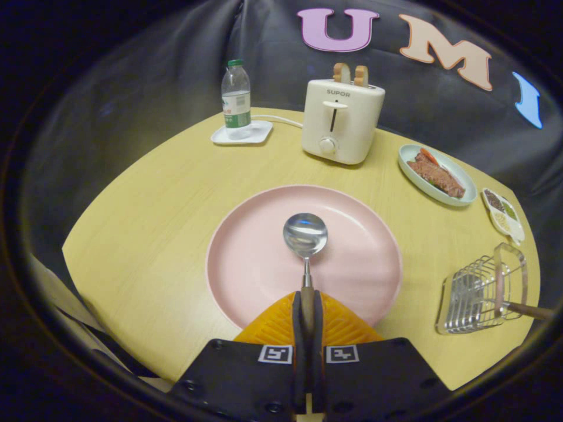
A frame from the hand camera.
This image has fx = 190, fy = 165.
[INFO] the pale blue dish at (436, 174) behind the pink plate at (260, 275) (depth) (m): 0.07
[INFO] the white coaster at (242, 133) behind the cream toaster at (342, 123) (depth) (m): 0.15
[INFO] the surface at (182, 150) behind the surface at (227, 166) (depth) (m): 0.07
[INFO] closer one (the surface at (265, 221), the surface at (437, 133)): surface at (265, 221)
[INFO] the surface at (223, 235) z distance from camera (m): 0.22
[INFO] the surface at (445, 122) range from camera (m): 0.38
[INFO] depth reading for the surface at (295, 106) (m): 0.65
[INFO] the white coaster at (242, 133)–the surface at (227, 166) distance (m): 0.12
